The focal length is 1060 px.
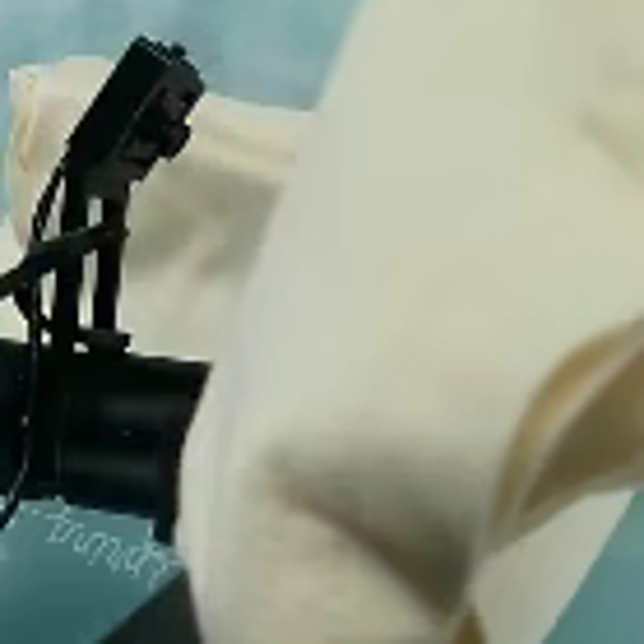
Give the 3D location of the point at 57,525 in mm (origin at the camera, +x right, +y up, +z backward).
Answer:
(-151, -117, -593)

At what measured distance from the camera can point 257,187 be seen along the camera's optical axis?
0.495 meters

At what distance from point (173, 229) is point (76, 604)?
22.1cm

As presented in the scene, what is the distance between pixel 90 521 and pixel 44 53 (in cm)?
27.1

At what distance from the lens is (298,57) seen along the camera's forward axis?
0.497m

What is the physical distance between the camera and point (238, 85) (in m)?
0.519

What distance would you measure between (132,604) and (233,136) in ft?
0.821

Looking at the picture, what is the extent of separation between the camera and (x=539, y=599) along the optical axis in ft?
1.292

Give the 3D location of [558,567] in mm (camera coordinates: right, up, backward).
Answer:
(86, -90, -392)

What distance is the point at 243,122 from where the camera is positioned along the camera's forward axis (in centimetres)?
50.2

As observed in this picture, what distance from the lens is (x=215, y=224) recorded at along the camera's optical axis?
514mm

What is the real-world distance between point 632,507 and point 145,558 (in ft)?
0.870

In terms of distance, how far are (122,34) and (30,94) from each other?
60 mm

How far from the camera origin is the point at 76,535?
583mm

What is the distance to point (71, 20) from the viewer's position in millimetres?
597

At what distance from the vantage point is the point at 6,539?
620 mm

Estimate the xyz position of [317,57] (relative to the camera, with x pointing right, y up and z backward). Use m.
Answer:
(-0.003, 0.120, -0.490)

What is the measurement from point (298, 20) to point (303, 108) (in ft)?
0.133
